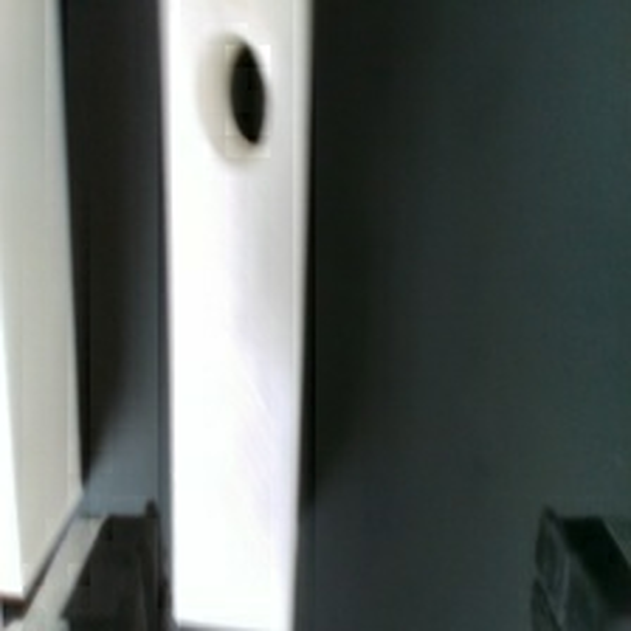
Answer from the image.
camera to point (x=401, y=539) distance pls 5.8 inches
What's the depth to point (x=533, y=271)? 5.3 inches
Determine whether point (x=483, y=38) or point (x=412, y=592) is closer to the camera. point (x=483, y=38)
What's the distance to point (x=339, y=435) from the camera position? 5.6 inches
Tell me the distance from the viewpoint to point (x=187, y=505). 4.7 inches
